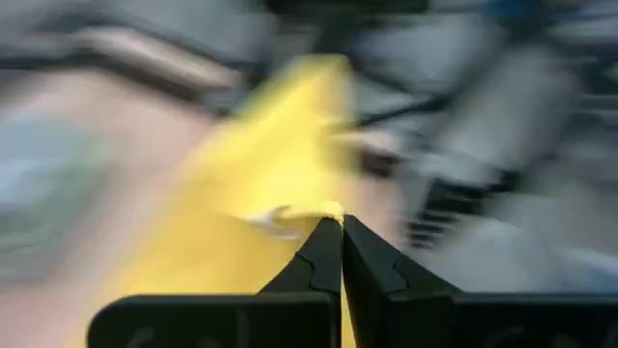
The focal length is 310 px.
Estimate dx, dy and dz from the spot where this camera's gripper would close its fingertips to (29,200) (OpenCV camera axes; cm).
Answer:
(-32.3, 0.7, 23.4)

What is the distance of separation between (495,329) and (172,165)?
0.574 m

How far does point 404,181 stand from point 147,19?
77.3 centimetres

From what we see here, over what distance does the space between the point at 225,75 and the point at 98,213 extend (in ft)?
1.496

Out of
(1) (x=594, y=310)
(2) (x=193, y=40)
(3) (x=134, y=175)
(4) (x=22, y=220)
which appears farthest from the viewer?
(2) (x=193, y=40)

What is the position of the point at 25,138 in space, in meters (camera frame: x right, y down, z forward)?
(-0.350, -0.046, 0.378)

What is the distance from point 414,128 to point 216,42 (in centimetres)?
57.2

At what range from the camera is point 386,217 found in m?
0.655

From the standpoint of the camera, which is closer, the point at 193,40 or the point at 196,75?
the point at 196,75

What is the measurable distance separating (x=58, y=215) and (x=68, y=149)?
0.092 meters

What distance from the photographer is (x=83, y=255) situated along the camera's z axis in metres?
0.398

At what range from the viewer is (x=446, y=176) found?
0.786 m

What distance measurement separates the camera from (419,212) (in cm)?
75.3

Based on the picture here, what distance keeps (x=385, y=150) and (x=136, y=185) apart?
1.850 ft

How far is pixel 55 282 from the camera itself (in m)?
0.369

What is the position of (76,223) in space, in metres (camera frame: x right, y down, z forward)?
(-0.311, 0.062, 0.410)

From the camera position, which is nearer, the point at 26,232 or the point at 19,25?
the point at 26,232

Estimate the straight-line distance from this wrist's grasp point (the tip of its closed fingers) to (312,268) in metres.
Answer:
0.043

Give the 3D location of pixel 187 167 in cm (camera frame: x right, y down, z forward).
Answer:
(-22.0, -1.6, 55.5)

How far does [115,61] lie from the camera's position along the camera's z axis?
65.4 centimetres

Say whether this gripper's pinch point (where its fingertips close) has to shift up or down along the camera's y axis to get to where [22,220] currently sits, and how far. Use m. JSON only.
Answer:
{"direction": "down", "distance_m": 0.028}

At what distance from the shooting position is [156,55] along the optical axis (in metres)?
0.727

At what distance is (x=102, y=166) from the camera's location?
0.464 meters

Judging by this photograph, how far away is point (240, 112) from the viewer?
0.692 metres

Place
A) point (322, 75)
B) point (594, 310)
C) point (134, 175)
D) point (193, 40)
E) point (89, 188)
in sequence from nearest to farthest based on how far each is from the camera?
point (594, 310), point (322, 75), point (89, 188), point (134, 175), point (193, 40)

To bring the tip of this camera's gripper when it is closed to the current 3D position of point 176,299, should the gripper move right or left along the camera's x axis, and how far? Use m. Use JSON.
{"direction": "left", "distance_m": 0.025}
